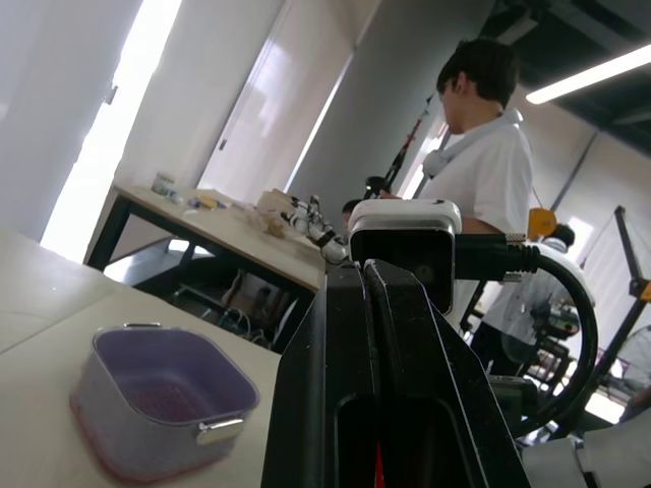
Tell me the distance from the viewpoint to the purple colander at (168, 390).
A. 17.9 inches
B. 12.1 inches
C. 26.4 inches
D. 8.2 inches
A
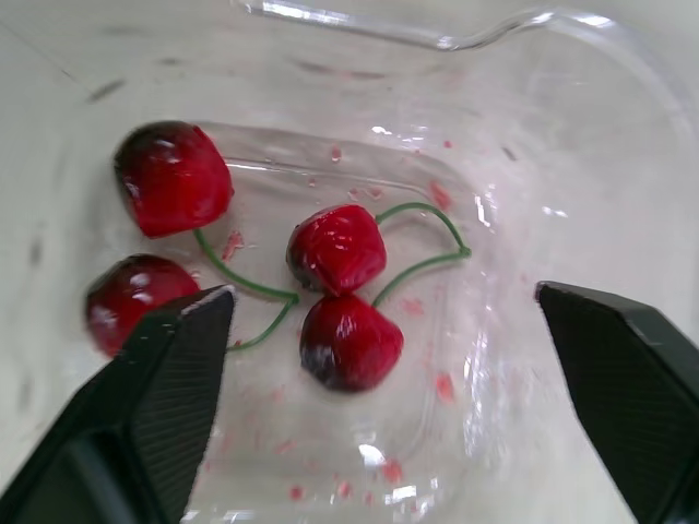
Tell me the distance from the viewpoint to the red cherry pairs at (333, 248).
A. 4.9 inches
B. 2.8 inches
A
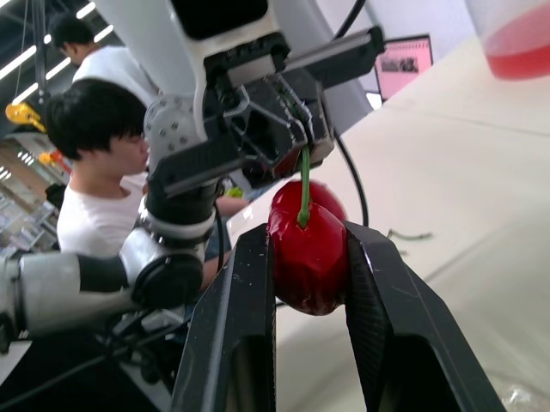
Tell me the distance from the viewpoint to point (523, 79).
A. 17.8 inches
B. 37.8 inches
A
